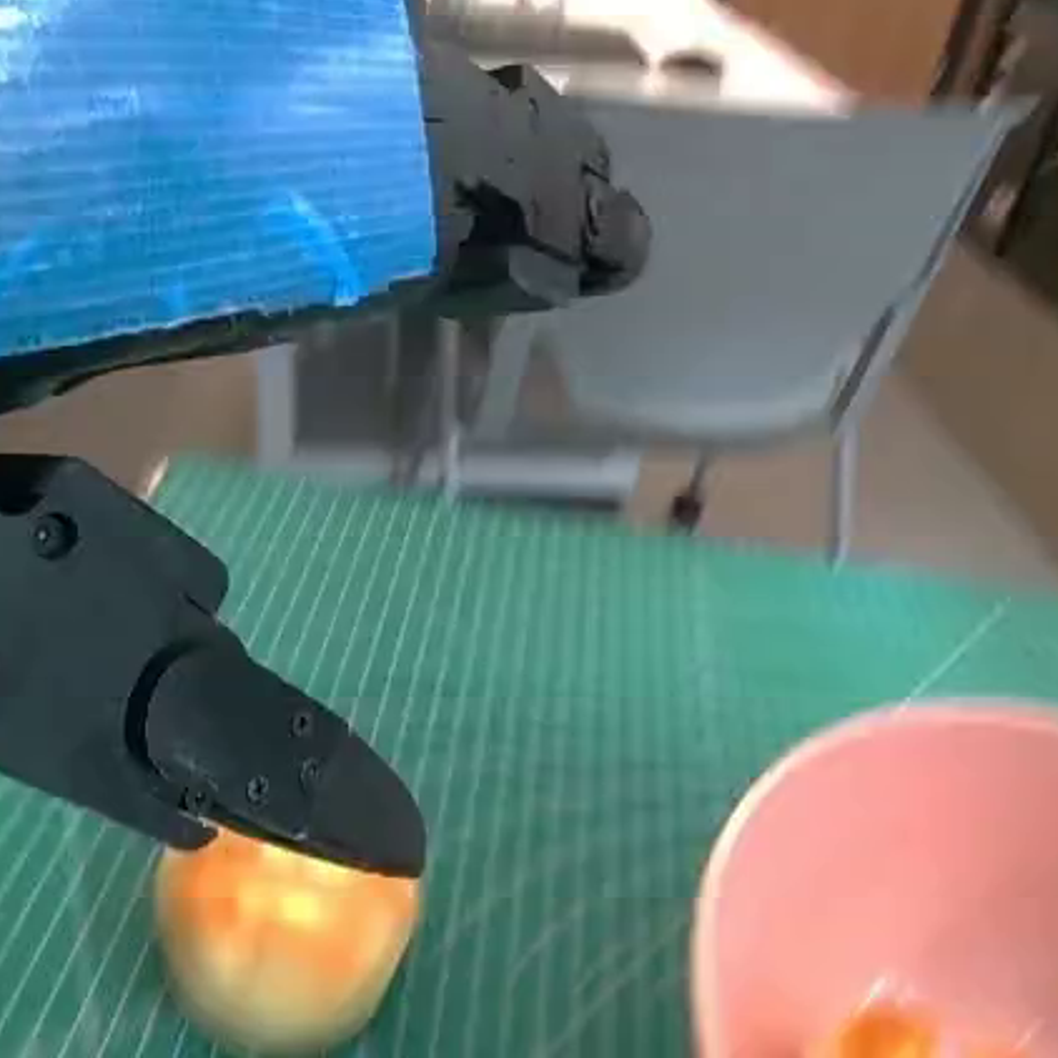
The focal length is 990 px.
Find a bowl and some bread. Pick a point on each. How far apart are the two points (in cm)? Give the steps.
Bowl: at (1026, 871), depth ≈ 27.3 cm
Bread: at (284, 943), depth ≈ 24.8 cm
Offset in the image plane ≈ 20.4 cm
Depth offset = 27.3 - 24.8 = 2.5 cm
Distance = √(offset in the image plane² + depth offset²) = √(20.4² + 2.5²) = 20.6 cm
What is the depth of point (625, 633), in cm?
42.4
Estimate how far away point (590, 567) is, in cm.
45.8
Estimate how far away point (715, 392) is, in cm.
103.6
